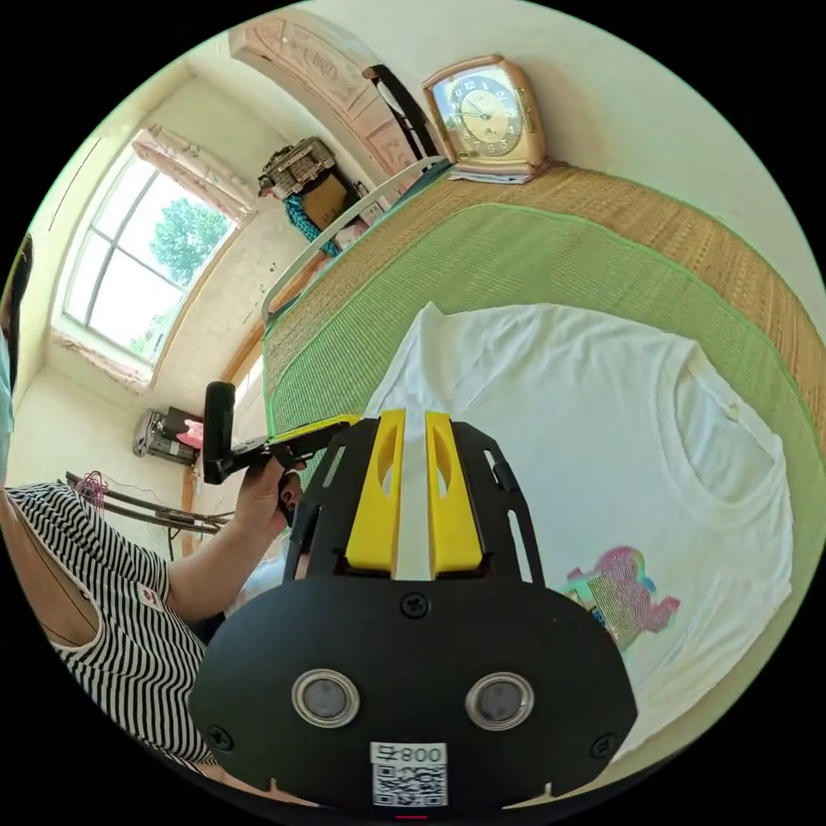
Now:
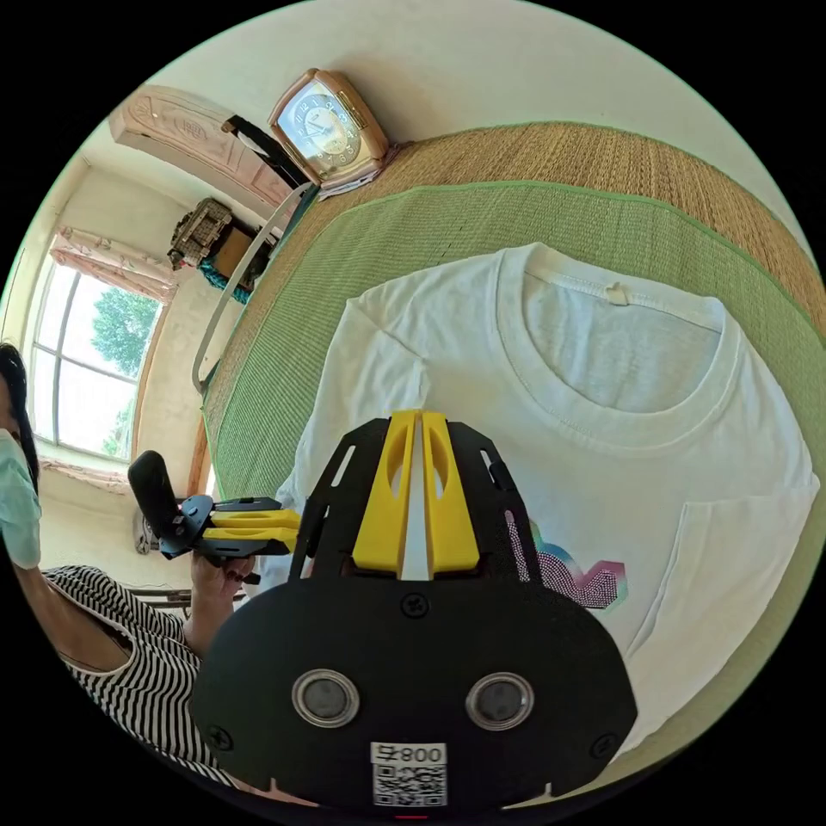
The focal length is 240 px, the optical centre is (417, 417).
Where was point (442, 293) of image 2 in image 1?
[616, 345]
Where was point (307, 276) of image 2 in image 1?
[440, 252]
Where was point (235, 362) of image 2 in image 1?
[321, 306]
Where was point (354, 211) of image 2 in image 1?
[502, 207]
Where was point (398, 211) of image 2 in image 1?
[563, 233]
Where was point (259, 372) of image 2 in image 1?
[360, 328]
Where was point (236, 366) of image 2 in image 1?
[322, 311]
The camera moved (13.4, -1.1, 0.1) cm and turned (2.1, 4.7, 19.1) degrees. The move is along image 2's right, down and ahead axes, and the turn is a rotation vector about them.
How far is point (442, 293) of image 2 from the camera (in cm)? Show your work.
Match in image 1: (616, 345)
Lens distortion: too large to triangulate
Depth by eye ~ 21.4 cm
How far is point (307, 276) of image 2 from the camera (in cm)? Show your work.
Match in image 1: (440, 252)
Lens distortion: too large to triangulate
Depth by eye ~ 41.9 cm
